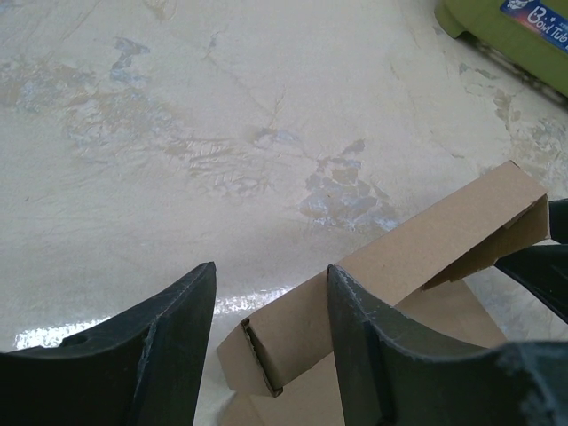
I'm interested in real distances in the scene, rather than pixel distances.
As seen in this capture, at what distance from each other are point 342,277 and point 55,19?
37.1 cm

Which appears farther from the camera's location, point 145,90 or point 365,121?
point 365,121

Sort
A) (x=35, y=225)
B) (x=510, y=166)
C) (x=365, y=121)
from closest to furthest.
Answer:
(x=510, y=166), (x=35, y=225), (x=365, y=121)

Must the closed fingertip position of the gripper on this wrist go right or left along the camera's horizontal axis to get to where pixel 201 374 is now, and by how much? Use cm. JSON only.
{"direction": "left", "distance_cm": 2.4}

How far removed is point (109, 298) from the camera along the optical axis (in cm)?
24.1

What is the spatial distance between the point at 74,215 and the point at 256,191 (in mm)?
143

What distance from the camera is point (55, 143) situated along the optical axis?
274 mm

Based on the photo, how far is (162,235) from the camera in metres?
0.27

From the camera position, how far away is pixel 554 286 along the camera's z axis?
0.22 m

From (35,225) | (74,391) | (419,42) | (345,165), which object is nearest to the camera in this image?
(74,391)

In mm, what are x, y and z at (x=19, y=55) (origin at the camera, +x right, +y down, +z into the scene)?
(-234, -139, 296)

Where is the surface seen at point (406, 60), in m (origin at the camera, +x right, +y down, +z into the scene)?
(0.152, -0.201, 0.445)

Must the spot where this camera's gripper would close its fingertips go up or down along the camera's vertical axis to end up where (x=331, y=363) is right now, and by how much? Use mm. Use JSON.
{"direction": "down", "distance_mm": 89}

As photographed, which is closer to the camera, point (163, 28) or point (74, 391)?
point (74, 391)

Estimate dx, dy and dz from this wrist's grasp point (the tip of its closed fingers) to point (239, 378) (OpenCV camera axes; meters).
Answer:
(-0.021, 0.070, 0.051)

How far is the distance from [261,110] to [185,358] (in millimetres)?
283

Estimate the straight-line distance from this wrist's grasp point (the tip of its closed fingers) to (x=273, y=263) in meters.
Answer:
0.14

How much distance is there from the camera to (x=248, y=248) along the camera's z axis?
28.5 cm

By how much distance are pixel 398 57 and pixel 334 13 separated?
100 millimetres

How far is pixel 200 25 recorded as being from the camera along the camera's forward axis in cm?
36.9

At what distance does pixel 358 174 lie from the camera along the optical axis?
1.139 ft

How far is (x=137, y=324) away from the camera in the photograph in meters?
0.08

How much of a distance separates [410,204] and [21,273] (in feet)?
1.08

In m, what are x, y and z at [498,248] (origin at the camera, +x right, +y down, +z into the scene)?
(0.145, 0.022, 0.238)

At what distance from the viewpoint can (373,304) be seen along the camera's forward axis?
9.9 centimetres

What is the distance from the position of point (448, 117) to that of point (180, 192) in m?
0.33
